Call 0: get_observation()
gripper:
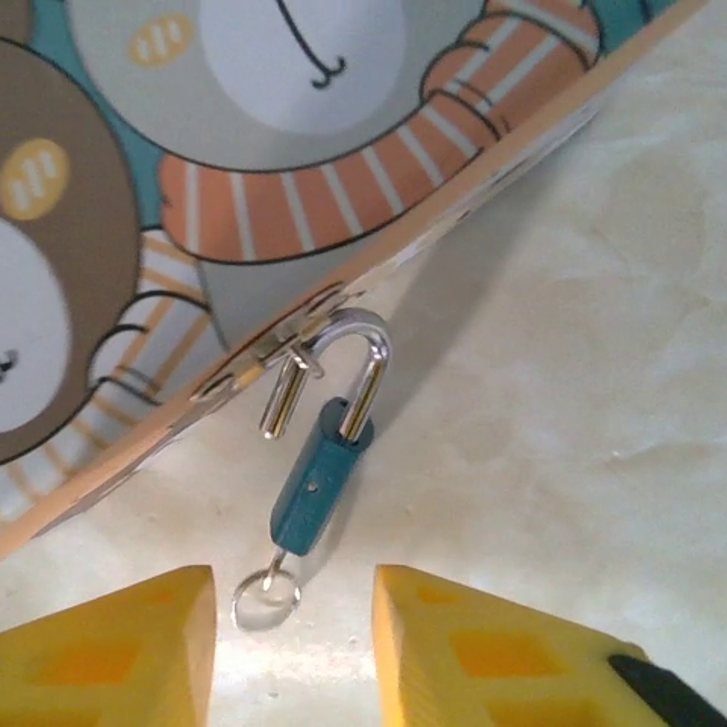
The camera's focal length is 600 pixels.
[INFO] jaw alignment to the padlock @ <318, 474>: 0.4 centimetres right; 0.9 centimetres up
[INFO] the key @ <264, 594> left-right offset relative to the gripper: 0.7 centimetres left
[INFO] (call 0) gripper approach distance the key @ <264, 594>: 3.2 centimetres
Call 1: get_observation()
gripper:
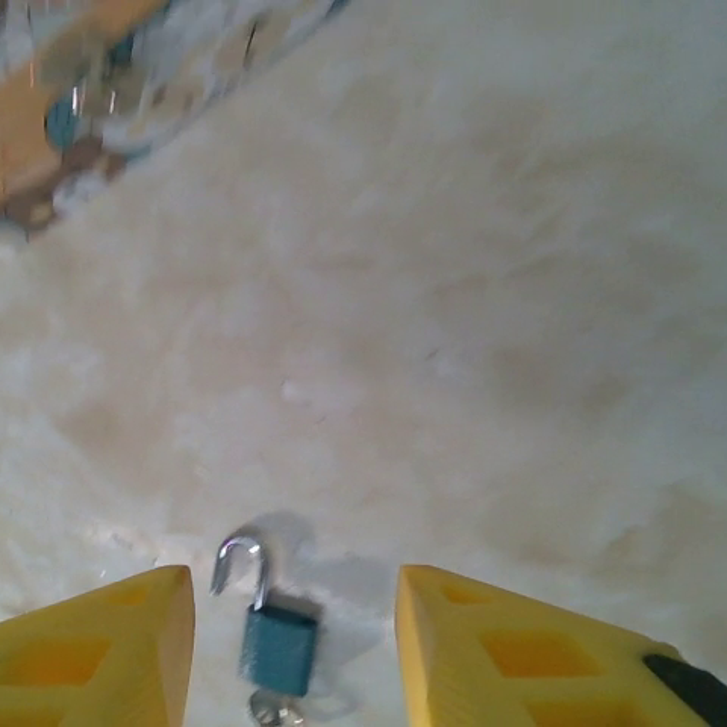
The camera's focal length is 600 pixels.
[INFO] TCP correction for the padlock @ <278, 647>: 0.5 centimetres left; 10.0 centimetres down
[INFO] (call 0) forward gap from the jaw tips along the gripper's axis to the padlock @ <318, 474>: 2.0 centimetres
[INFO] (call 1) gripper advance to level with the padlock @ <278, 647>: 7.2 centimetres
